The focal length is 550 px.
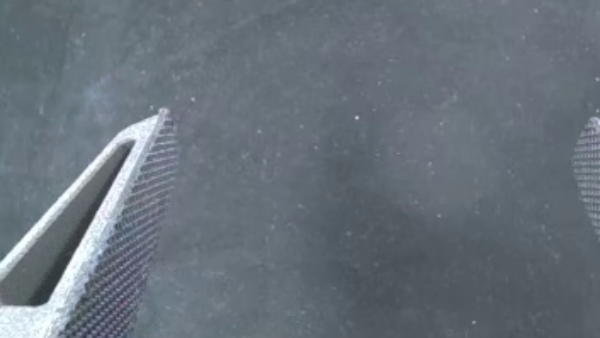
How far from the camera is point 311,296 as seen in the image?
0.189m

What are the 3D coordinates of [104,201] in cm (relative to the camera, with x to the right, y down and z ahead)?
(-3.6, 0.6, 10.5)

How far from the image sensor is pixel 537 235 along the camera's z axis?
195 millimetres

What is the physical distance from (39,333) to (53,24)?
0.573ft

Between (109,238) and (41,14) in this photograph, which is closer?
(109,238)

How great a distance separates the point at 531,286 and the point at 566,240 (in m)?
0.022

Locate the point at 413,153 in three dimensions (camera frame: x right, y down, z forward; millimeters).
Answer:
(43, -6, 206)

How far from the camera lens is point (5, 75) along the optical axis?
0.707 ft

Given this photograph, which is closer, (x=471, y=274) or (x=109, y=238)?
(x=109, y=238)

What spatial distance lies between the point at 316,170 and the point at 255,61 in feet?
0.167

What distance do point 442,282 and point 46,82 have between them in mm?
165

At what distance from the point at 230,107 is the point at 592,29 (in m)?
0.153

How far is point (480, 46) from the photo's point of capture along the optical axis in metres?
0.220

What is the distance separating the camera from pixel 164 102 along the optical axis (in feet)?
0.696

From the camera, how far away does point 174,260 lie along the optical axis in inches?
7.59

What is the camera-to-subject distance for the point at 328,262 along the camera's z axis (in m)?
0.193

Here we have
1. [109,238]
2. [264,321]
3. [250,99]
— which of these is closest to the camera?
[109,238]

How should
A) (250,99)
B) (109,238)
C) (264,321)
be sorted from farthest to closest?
(250,99) > (264,321) > (109,238)

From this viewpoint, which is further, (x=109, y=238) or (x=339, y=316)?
(x=339, y=316)

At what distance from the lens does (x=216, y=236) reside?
0.641 feet

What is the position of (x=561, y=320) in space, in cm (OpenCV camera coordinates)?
(9.0, 5.2, 18.5)

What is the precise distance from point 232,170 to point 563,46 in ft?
0.470

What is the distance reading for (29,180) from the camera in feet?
0.664
